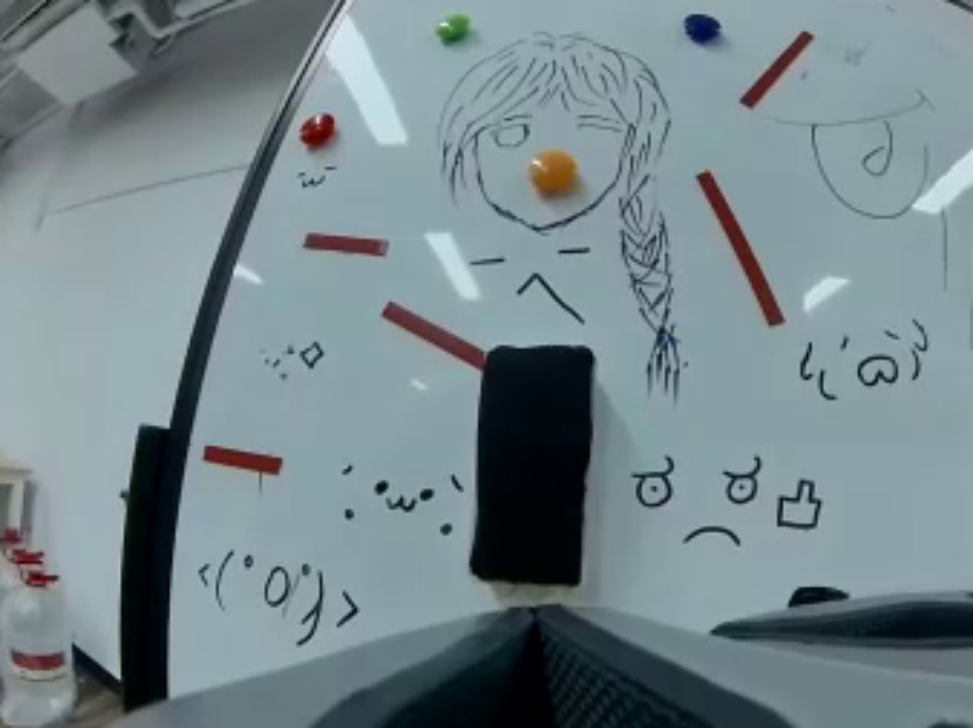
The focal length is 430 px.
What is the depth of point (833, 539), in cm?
19.6
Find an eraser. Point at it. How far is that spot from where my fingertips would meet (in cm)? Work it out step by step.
Where the fingertips would meet: at (553, 596), depth ~ 11.0 cm
Eraser: at (536, 467), depth ~ 19.5 cm
Forward = object depth - fingertip depth = 19.5 - 11.0 = 8.5 cm
Right of the fingertips ~ -0.2 cm
Down from the fingertips ~ -2.1 cm
Distance = sqrt(forward**2 + right**2 + down**2) = sqrt(8.5**2 + (-0.2)**2 + (-2.1)**2) = 8.8 cm
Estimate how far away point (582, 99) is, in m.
0.26
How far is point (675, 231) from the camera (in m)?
0.24
